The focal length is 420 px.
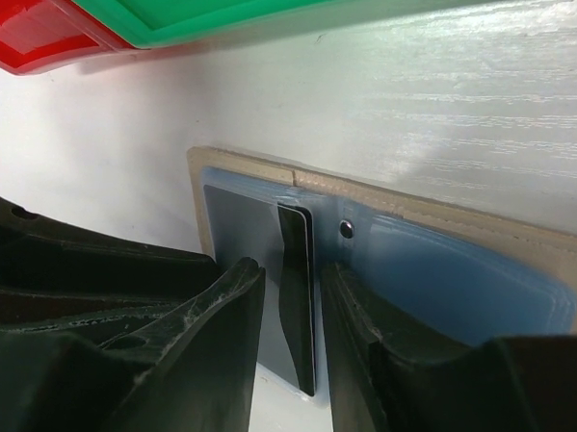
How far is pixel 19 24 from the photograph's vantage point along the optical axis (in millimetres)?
164

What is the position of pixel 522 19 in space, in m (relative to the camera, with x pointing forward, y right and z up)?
(0.092, 0.053, 0.044)

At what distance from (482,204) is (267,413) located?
17.3cm

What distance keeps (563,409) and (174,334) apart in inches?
2.50

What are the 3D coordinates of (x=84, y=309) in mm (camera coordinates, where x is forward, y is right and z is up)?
(146, -72, -33)

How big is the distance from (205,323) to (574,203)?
0.09 meters

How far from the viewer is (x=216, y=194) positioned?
0.18 metres

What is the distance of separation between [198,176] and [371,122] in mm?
91

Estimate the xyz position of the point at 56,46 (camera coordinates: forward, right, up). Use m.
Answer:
(0.169, -0.094, 0.068)

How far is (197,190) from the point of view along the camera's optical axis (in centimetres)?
19.3

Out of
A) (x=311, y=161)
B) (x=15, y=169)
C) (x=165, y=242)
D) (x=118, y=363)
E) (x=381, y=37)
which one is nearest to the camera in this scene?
(x=118, y=363)

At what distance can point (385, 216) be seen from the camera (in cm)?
13.0

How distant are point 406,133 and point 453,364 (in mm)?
93

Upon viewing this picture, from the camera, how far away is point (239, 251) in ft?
0.59

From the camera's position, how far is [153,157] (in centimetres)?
21.4

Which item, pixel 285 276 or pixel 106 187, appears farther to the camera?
pixel 106 187

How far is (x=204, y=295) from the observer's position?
10.4 centimetres

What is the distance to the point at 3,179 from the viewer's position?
0.41 metres

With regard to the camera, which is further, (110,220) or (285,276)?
(110,220)

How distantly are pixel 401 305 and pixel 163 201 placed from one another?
0.14m

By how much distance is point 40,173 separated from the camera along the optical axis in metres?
0.33

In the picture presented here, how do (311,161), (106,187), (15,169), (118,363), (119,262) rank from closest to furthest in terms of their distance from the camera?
1. (118,363)
2. (311,161)
3. (119,262)
4. (106,187)
5. (15,169)

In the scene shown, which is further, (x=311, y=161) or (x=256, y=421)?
(x=256, y=421)
